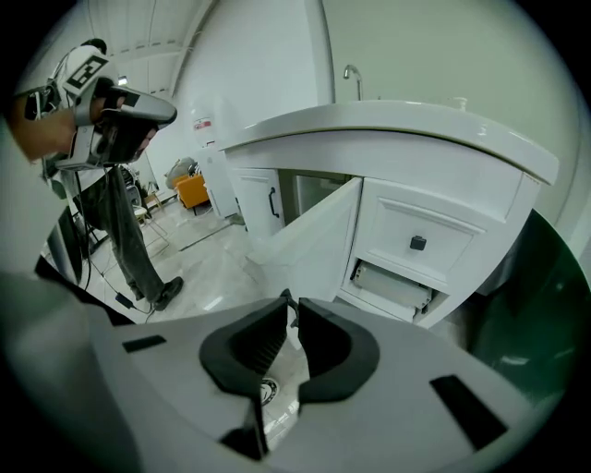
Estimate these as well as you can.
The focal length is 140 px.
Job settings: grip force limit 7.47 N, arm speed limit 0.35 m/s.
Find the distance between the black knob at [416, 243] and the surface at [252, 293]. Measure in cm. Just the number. 83.7
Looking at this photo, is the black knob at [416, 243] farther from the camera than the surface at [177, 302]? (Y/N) N.
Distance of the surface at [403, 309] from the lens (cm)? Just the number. 38.8
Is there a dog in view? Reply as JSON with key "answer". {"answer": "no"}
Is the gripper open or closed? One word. Open
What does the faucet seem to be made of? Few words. Shiny metal
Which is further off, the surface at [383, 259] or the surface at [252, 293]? surface at [252, 293]
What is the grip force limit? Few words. 7.47 N
